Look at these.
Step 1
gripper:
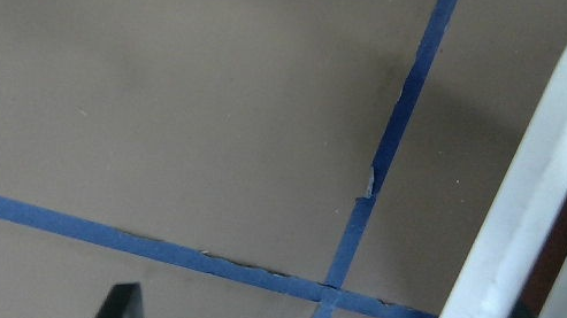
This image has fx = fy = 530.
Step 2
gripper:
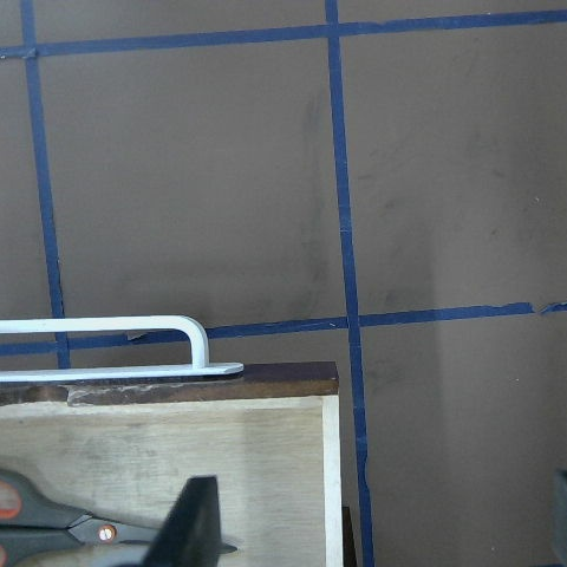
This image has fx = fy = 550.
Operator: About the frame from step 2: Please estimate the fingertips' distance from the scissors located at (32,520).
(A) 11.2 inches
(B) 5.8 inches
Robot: (A) 11.2 inches
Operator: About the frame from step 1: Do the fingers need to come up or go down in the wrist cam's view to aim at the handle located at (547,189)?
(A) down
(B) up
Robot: (B) up
